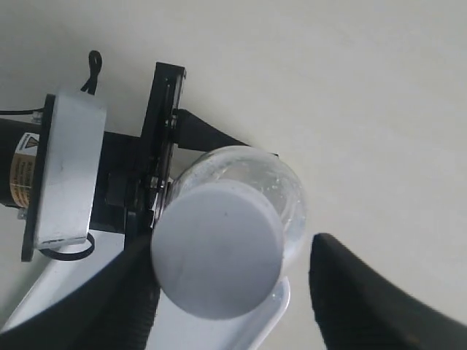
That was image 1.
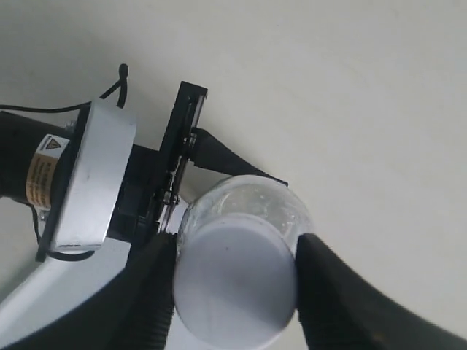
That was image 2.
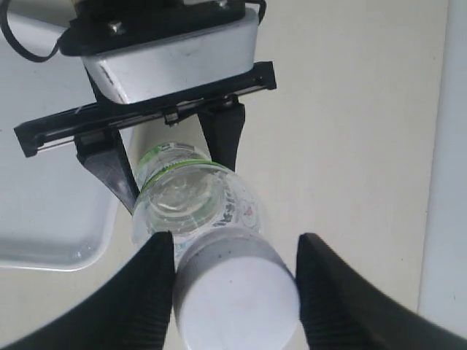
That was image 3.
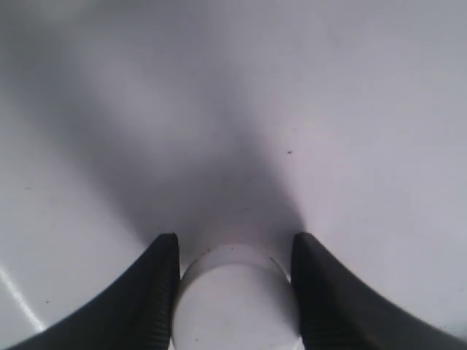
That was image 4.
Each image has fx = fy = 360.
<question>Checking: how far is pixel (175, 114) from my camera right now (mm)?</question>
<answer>Around 125mm.</answer>
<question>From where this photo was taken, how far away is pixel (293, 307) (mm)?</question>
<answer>It's about 75mm away.</answer>
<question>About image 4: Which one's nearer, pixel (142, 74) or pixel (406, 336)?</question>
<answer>Pixel (406, 336), I think.</answer>
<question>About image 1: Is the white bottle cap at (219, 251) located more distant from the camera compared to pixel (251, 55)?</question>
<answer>No</answer>
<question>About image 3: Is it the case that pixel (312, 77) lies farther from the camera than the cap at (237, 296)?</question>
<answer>Yes</answer>
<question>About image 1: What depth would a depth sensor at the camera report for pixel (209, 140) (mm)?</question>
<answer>The depth is 232mm.</answer>
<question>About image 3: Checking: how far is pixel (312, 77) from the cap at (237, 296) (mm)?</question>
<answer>Close to 322mm.</answer>
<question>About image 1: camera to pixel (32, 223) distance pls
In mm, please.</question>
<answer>Close to 164mm.</answer>
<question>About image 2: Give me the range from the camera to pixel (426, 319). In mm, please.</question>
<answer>322mm, roughly.</answer>
